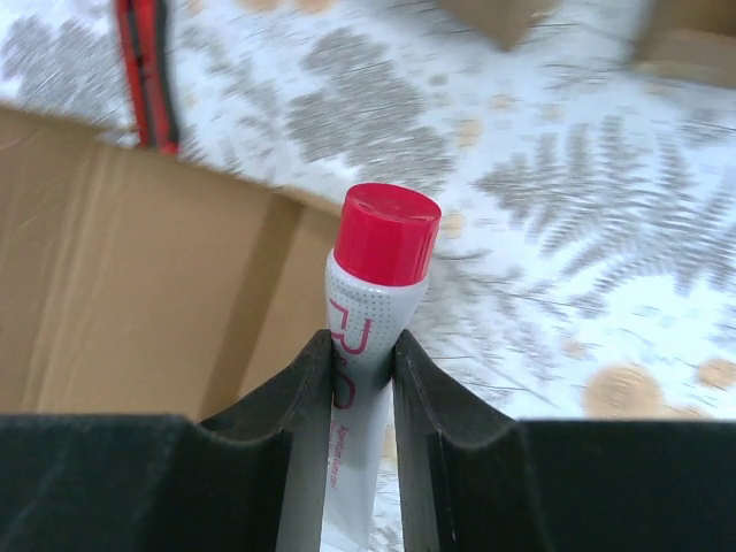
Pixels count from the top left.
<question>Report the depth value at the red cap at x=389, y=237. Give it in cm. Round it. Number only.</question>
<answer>11</answer>
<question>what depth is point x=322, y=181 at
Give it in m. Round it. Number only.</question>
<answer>0.31</answer>
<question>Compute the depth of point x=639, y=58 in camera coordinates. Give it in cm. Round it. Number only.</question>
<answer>25</answer>
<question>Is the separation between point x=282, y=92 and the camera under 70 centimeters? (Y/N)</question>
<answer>Y</answer>
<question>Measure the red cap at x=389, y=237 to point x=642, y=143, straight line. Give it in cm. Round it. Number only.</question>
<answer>23</answer>
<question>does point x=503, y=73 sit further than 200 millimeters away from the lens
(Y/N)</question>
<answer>Y</answer>
